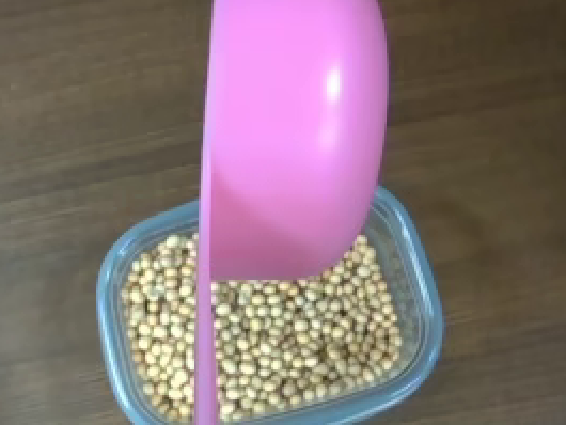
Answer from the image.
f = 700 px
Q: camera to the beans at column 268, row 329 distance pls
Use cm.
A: 34.9 cm
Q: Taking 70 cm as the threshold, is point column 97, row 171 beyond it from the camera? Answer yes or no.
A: No
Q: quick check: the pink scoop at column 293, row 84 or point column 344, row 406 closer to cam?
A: The pink scoop at column 293, row 84
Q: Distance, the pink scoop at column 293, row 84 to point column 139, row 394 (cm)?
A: 25.0 cm
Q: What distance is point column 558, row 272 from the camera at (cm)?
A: 41.5 cm
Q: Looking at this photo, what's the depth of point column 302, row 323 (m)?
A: 0.356 m
